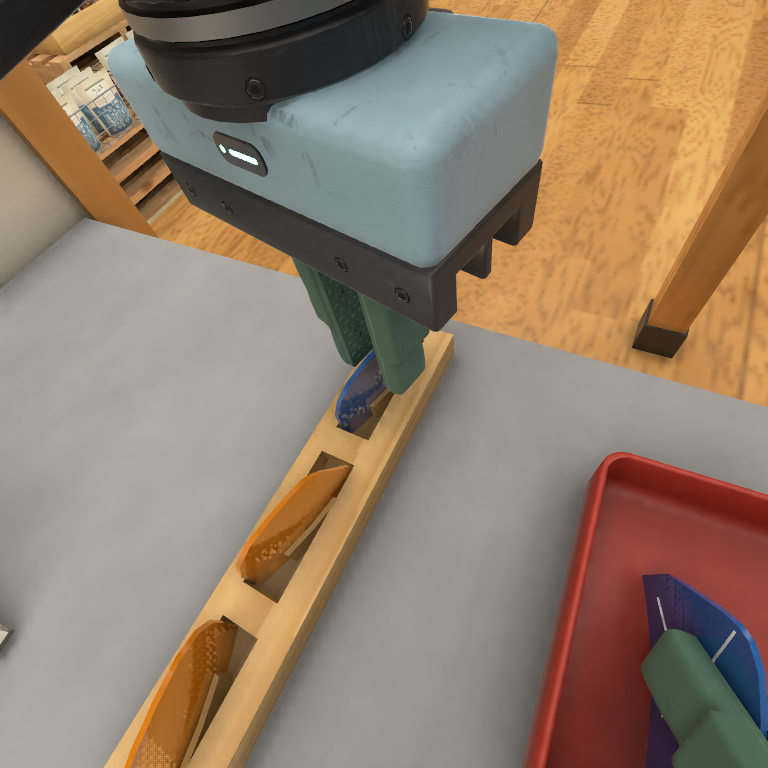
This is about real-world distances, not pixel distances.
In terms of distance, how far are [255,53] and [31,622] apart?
0.264m

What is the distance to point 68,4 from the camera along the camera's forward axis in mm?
71

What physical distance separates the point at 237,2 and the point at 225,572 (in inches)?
8.27

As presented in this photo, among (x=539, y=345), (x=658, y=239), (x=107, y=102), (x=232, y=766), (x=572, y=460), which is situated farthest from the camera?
(x=107, y=102)

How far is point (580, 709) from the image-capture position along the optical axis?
6.05 inches

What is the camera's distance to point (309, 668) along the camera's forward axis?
0.177m

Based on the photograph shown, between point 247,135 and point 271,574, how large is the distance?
17.3 centimetres

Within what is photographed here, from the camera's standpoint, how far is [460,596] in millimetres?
182

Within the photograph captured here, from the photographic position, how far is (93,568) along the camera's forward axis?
0.215 m

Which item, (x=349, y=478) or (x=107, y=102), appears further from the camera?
(x=107, y=102)

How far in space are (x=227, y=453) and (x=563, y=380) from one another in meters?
0.189

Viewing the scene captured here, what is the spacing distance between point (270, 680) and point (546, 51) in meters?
0.208

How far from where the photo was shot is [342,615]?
186 millimetres

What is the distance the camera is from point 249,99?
0.080 metres

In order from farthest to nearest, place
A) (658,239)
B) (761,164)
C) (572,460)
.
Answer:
(658,239) → (761,164) → (572,460)

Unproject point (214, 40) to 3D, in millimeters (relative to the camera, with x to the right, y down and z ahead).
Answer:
(-30, -60, 74)

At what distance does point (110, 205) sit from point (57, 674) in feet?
1.275

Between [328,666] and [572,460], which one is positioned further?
[572,460]

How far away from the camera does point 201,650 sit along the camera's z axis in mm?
159

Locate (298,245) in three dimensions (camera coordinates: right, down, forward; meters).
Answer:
(-0.024, -0.039, 0.120)

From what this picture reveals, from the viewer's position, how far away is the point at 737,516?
174mm

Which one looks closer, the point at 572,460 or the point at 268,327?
the point at 572,460

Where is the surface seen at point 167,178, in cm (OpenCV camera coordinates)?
(-109.3, -103.7, 214.3)
